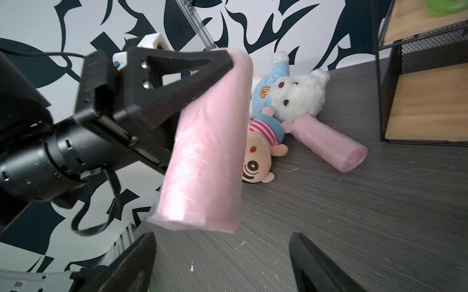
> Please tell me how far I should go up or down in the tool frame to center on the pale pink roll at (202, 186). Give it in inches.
Up by 1.0 in.
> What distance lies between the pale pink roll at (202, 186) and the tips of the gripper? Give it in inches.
Approximately 1.3 in.
